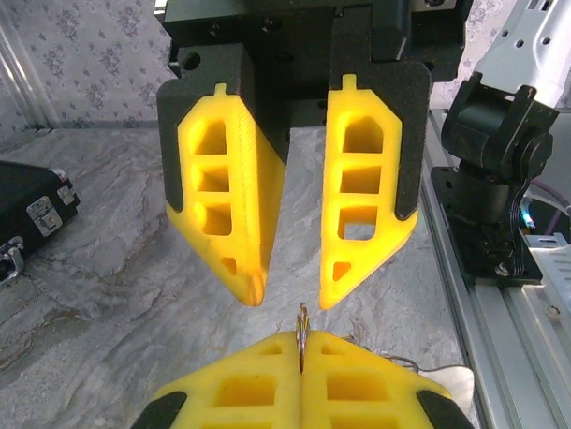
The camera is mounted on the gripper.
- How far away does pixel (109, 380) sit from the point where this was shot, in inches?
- About 11.4 in.
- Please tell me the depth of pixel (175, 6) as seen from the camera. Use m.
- 0.111 m.
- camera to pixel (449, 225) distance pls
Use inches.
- About 15.5 in.
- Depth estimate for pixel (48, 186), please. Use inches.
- Estimated at 16.2 in.
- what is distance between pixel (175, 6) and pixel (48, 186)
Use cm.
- About 38.0 cm, straight-line.
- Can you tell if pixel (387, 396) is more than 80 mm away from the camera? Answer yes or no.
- No.
